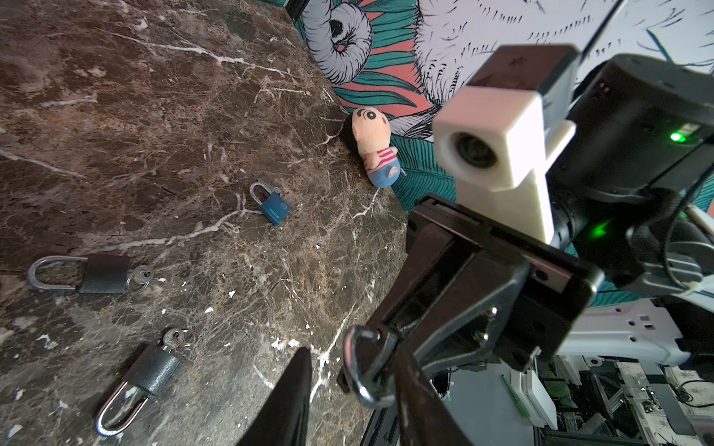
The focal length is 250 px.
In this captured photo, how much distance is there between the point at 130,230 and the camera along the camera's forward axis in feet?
0.824

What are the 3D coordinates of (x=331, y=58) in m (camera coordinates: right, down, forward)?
(-0.049, -0.398, 0.683)

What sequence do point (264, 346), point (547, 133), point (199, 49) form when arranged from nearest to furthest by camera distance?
point (547, 133) < point (264, 346) < point (199, 49)

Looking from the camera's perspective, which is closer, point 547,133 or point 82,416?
point 547,133

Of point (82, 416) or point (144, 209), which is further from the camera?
point (144, 209)

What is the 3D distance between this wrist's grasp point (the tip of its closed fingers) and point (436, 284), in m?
0.065

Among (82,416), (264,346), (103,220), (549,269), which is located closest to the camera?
(549,269)

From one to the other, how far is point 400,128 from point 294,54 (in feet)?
1.000

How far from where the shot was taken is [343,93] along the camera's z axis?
703 mm

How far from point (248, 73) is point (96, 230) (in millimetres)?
333

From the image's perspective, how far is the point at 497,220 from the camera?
14.2 cm

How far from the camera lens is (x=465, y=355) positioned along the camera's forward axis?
0.139 meters

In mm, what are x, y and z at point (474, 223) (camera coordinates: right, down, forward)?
(73, 5, 146)

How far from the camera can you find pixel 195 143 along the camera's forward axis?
33.2 centimetres

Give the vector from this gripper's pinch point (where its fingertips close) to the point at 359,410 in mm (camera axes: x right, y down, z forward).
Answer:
(15, 209, 260)

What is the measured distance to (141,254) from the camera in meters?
0.251

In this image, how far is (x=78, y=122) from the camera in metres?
0.253

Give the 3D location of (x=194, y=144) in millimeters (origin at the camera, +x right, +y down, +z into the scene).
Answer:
(-204, -87, 330)

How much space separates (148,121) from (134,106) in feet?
0.066

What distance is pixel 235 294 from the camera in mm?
297

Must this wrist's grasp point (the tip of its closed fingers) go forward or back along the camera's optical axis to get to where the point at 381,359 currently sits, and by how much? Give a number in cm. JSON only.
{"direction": "forward", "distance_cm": 2.0}

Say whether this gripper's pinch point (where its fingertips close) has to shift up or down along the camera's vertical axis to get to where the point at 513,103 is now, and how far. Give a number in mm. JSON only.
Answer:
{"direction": "up", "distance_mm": 86}

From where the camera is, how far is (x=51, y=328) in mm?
195

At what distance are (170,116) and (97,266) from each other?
19.2 cm

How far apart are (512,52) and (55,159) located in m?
0.362

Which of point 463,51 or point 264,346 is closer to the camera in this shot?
point 264,346

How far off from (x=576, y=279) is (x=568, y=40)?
0.551m
